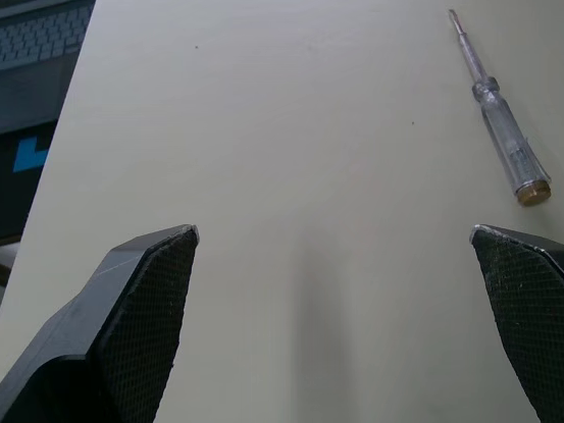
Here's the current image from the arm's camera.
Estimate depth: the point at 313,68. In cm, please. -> 21.9
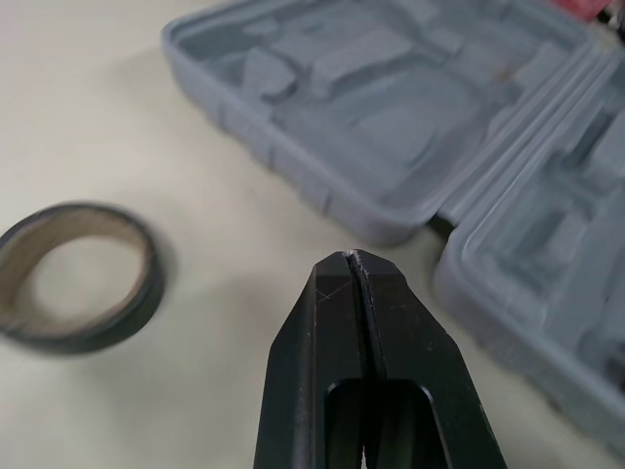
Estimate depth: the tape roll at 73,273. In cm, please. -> 10.7
